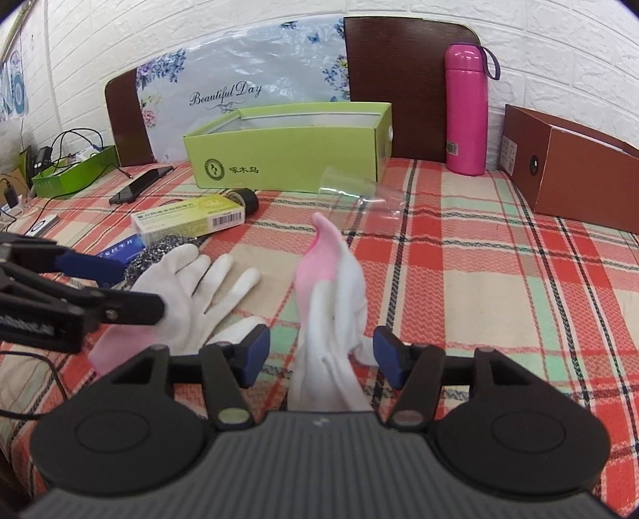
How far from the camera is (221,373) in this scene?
7.5 cm

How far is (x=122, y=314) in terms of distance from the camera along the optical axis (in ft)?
0.404

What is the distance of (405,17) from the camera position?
1.075 ft

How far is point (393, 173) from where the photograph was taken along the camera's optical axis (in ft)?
1.312

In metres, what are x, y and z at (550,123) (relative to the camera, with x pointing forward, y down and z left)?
(0.349, -0.226, -0.386)

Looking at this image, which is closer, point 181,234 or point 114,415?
point 114,415

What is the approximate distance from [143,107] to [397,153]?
1.882 feet

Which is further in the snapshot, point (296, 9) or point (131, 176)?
point (131, 176)

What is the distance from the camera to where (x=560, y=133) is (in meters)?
0.223

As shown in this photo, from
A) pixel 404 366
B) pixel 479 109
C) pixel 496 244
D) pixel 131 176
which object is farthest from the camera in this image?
pixel 131 176

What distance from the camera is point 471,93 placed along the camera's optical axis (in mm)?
323

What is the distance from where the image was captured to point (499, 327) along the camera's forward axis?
0.189 metres

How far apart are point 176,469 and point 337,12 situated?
551mm

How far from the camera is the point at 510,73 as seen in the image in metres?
0.338

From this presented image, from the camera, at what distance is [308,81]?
43.4 cm

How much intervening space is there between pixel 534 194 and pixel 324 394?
0.340 meters

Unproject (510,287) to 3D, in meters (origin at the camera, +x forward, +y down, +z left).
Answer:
(0.217, 0.025, -0.163)

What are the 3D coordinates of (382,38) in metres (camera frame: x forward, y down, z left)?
(0.359, -0.339, -0.096)

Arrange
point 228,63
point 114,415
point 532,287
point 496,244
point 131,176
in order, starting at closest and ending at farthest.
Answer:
1. point 114,415
2. point 532,287
3. point 496,244
4. point 228,63
5. point 131,176

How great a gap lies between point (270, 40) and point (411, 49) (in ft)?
0.768

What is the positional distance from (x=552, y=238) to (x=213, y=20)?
65.9 centimetres

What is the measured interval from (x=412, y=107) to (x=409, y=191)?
0.554 ft

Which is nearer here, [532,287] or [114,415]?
[114,415]
